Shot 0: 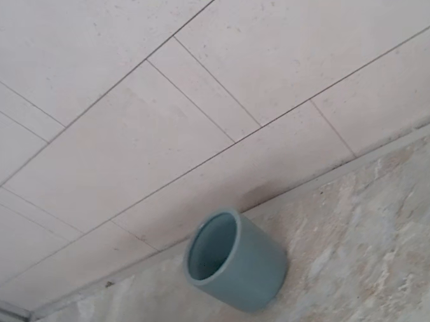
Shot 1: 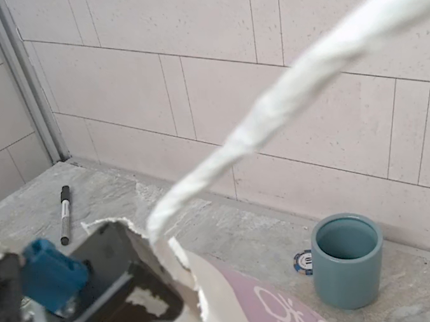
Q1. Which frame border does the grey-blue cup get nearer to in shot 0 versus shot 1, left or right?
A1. left

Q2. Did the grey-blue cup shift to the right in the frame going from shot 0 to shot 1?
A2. yes

